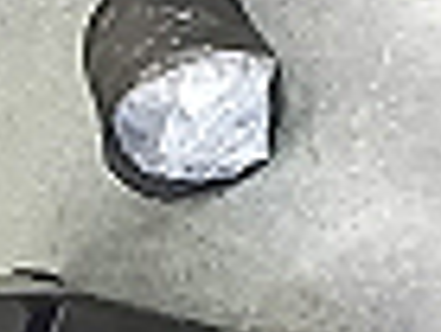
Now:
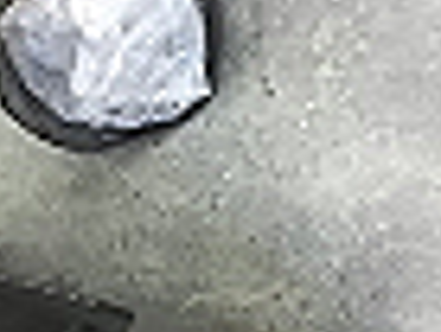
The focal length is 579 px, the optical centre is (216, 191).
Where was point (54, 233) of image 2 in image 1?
[124, 265]
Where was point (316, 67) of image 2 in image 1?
[354, 141]
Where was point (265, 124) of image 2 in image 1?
[312, 184]
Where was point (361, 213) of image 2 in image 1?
[391, 258]
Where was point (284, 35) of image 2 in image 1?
[328, 115]
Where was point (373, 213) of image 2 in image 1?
[401, 258]
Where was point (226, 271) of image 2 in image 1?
[277, 301]
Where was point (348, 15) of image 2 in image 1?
[381, 102]
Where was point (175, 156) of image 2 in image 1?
[235, 206]
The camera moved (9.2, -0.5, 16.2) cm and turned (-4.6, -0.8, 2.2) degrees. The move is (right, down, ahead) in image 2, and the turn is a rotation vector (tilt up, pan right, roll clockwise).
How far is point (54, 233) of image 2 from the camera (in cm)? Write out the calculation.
Match in image 1: (124, 265)
Lens distortion: small
Without the rotation = (124, 265) rotated by (4.6, 0.8, -2.2) degrees = (135, 221)
Disparity in x = 135 - 54 = 81 px
Pixels from centre = 135 - 216 = -81 px
Depth = (focal length × move right - pixels from centre × move ahead) / disparity = (579 × 9.2 - (-81) × 16.2) / 81 = (5326.8 - (-1312.2)) / 81 = 6639 / 81 = 82.0 cm
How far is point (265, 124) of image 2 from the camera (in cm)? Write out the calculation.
Match in image 1: (312, 184)
Lens distortion: small
Without the rotation = (312, 184) rotated by (4.6, 0.8, -2.2) degrees = (320, 133)
Disparity in x = 320 - 265 = 55 px
Pixels from centre = 320 - 216 = 104 px
Depth = (focal length × move right - pixels from centre × move ahead) / disparity = (579 × 9.2 - 104 × 16.2) / 55 = (5326.8 - 1684.8) / 55 = 3642 / 55 = 66.2 cm
